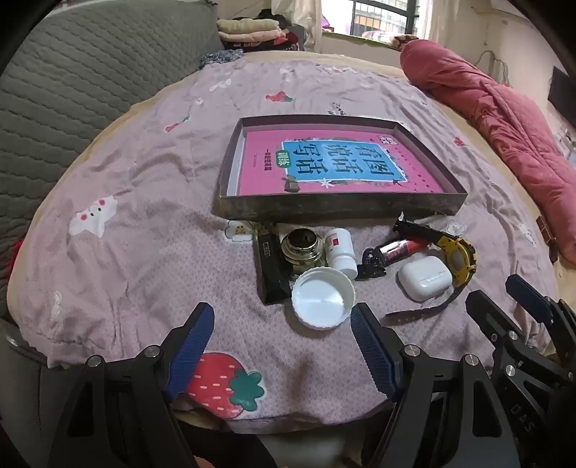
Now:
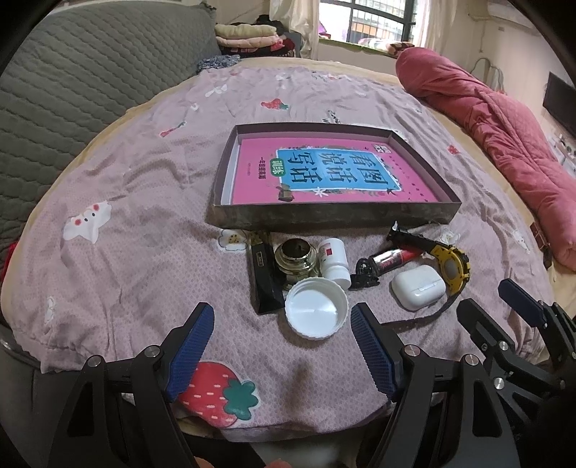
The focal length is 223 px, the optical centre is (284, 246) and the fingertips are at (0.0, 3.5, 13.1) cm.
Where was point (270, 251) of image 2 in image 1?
[276, 242]
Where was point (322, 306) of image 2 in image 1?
[329, 296]
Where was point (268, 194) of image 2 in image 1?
[274, 185]
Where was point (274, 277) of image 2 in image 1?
[281, 267]
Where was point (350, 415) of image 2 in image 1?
[356, 407]
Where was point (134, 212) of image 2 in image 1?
[140, 206]
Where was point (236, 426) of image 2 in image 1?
[242, 417]
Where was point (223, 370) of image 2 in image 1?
[230, 361]
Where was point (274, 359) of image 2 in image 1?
[281, 349]
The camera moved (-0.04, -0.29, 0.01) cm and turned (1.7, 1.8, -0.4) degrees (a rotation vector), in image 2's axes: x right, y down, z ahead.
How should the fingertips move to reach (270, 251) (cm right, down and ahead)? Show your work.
Same point in image 1: (276, 242)
Lens distortion: small
Without the rotation = (276, 242) rotated by (-1.7, -1.8, 0.4) degrees = (269, 249)
Shift in y = 249 - 251 = -2 px, too small to triangulate
Depth by eye ≈ 20.2 cm
Right of the camera = (x - centre x) × depth / focal length = (270 - 284) × 20.2 / 223 = -1.3 cm
Down from the camera = (y - centre y) × depth / focal length = (251 - 246) × 20.2 / 223 = 0.5 cm
From the fingertips = (right, down, depth) - fingertips = (-1.3, 0.5, 20.2) - (0.0, 3.5, 13.1) = (-1.3, -3.0, 7.1) cm
Is that point where the fingertips would close? no
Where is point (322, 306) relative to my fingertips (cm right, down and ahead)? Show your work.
Same point in image 1: (329, 296)
Lens distortion: small
Without the rotation = (329, 296) rotated by (-1.7, -1.8, 0.4) degrees = (322, 303)
Shift in y = 303 - 306 = -3 px, too small to triangulate
Depth by eye ≈ 17.4 cm
Right of the camera ≈ 3.1 cm
Down from the camera ≈ 4.8 cm
From the fingertips = (right, down, depth) - fingertips = (3.1, 4.8, 17.4) - (0.0, 3.5, 13.1) = (3.1, 1.3, 4.3) cm
Is that point where the fingertips would close? no
